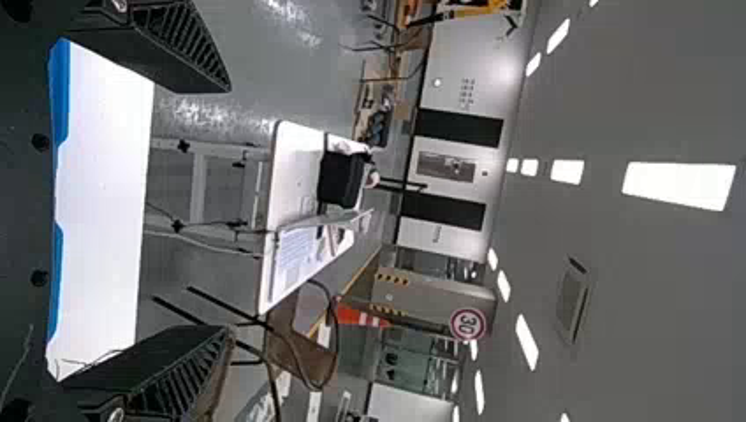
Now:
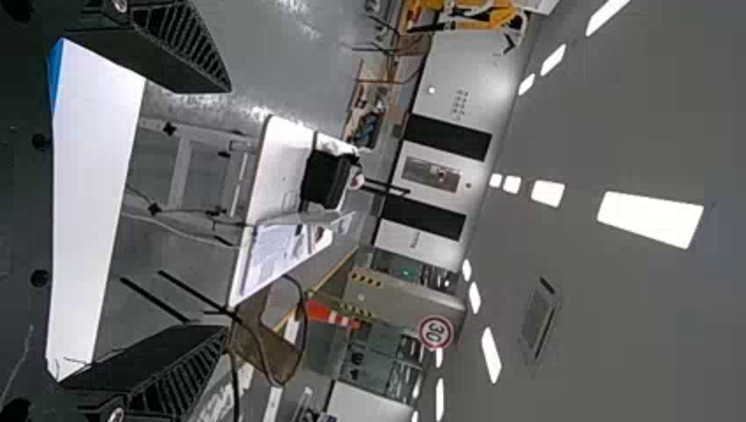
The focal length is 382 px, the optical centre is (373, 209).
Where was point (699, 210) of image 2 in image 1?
[731, 169]
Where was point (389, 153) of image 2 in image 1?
[401, 150]
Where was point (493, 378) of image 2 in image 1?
[532, 365]
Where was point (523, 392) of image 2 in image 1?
[564, 377]
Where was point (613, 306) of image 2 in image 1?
[649, 279]
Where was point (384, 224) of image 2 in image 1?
[404, 221]
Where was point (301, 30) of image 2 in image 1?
[301, 38]
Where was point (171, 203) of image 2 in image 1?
[193, 217]
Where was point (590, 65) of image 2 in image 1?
[597, 36]
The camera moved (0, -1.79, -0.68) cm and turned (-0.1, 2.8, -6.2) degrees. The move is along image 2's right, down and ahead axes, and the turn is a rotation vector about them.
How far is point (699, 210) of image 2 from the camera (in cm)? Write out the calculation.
Same point in image 1: (731, 169)
Lens distortion: small
Corrected for the turn = (731, 169) rotated by (0.1, -2.8, 6.2) degrees = (700, 206)
Disparity in y = 206 − 210 = -4 px, too small to triangulate
Depth ≈ 218.7 cm
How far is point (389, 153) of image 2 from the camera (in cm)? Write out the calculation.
Same point in image 1: (401, 150)
Lens distortion: small
Corrected for the turn = (401, 150) rotated by (0.1, -2.8, 6.2) degrees = (389, 152)
Disparity in y = 152 − 153 = -1 px, too small to triangulate
Depth ≈ 986.6 cm
